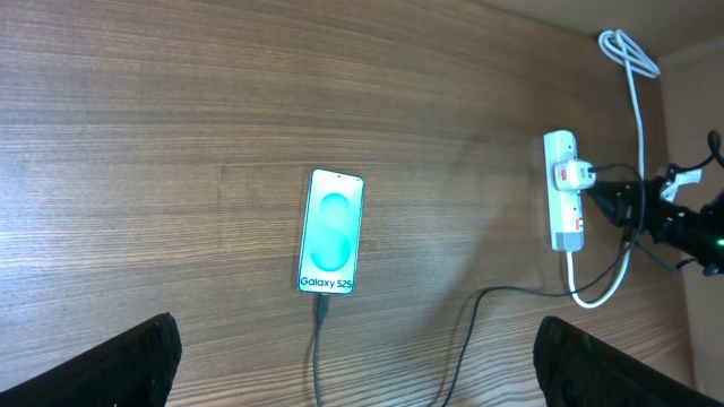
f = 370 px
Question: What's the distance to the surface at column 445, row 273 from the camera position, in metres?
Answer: 0.515

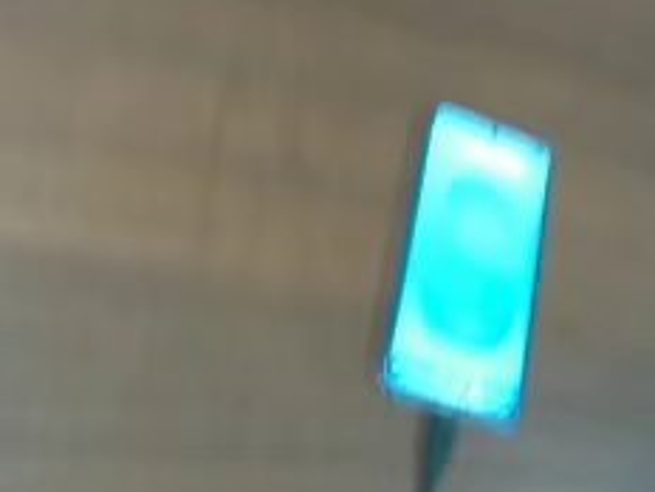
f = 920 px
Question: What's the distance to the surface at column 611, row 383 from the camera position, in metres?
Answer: 0.448

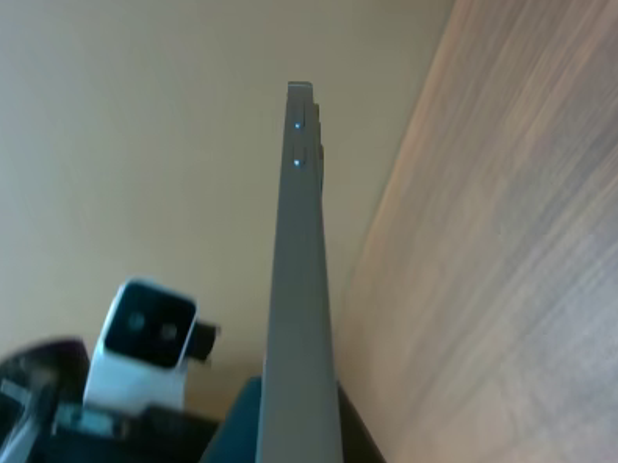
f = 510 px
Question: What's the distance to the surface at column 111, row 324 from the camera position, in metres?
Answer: 0.261

